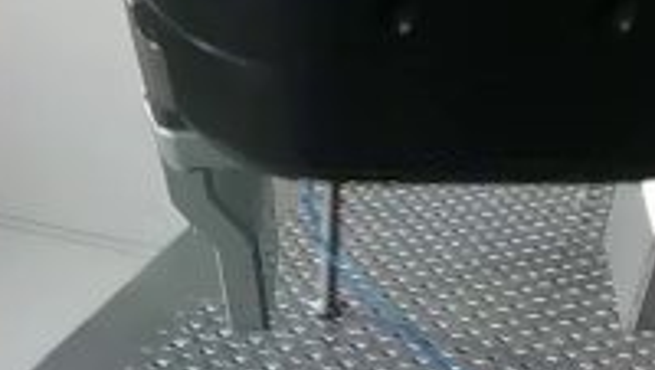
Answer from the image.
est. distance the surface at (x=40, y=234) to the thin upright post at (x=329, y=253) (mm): 1556
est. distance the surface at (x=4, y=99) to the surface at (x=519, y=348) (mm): 1530
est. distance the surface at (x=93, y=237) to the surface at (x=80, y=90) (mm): 318
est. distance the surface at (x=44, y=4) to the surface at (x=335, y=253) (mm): 1325
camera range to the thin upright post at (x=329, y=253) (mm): 599
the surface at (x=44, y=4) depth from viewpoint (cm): 177.8
